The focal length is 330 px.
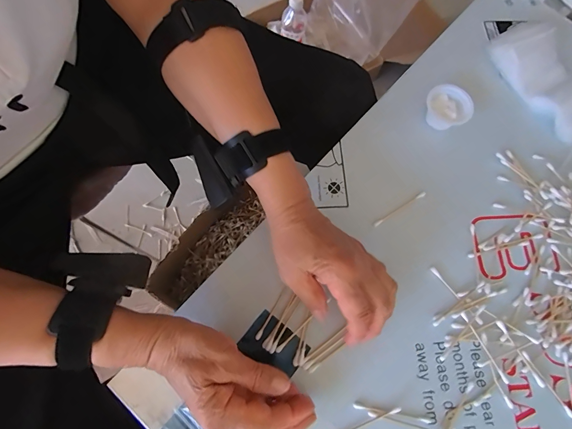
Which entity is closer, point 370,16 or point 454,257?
point 454,257

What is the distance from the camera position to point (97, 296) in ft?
0.850

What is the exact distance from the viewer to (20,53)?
178mm

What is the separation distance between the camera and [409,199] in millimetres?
368

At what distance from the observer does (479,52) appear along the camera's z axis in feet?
1.415

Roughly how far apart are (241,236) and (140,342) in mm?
505

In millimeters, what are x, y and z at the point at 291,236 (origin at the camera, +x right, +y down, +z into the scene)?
(5, 19, 276)

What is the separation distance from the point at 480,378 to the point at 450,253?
0.125m

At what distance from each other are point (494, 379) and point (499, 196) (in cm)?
19.6

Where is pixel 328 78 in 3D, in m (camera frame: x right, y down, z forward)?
(0.056, -0.177, 0.427)

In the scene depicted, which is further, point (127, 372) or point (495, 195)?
point (495, 195)

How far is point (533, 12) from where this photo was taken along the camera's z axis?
45.7 cm

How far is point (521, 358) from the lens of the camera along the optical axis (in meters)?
0.319

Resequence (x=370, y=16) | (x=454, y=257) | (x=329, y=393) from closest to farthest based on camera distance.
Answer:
(x=329, y=393), (x=454, y=257), (x=370, y=16)

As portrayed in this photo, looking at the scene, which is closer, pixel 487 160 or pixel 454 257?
pixel 454 257

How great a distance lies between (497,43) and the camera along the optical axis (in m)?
0.417

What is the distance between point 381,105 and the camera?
433 millimetres

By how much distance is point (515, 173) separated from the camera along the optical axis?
37.9 centimetres

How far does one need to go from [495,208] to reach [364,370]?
23.3cm

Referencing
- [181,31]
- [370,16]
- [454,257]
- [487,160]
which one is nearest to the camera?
[181,31]

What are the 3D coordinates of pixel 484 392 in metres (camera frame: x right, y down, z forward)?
(0.192, 0.172, 0.312)

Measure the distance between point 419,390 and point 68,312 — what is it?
310mm

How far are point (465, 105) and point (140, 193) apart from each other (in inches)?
28.46
